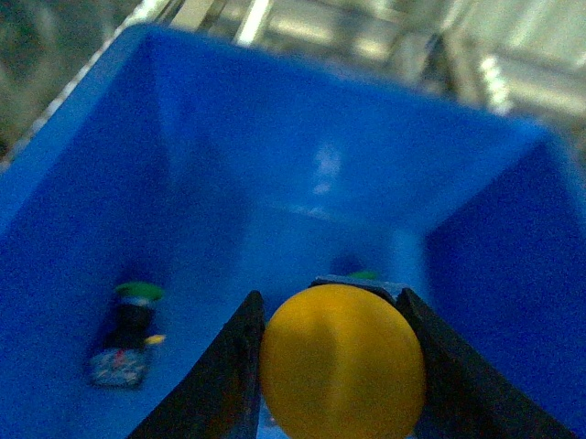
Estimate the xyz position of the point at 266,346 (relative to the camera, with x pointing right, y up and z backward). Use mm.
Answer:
(-6, -28, -83)

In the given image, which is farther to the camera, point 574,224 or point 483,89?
point 483,89

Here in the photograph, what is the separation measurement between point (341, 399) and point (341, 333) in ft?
0.04

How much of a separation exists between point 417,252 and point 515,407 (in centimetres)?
37.9

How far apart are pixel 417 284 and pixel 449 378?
0.35m

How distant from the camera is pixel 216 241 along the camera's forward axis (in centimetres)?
38.1

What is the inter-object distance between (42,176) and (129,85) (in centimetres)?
10.8

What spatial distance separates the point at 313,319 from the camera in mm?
81

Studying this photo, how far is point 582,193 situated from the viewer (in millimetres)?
270

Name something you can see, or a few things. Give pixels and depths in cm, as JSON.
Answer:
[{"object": "yellow-capped push-button switch", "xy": [343, 366], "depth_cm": 7.5}]

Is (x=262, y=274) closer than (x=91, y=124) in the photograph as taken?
No

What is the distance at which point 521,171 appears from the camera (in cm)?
32.3

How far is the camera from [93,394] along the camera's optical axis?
27.5 centimetres

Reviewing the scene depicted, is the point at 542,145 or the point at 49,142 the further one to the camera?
the point at 542,145

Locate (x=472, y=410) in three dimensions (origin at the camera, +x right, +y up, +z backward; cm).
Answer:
(3.2, -3.3, -6.3)

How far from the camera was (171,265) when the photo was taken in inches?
13.95

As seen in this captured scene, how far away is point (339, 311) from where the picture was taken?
0.08 m

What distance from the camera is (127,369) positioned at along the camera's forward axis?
265 mm
